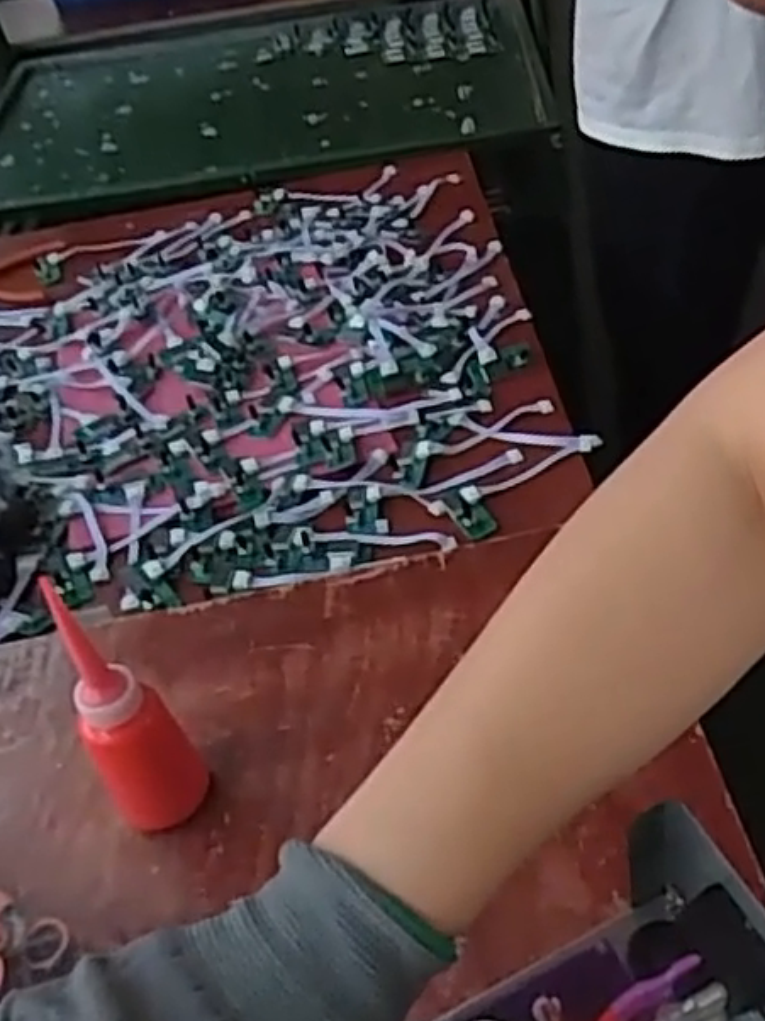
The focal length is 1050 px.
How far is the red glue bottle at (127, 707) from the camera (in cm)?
53.8
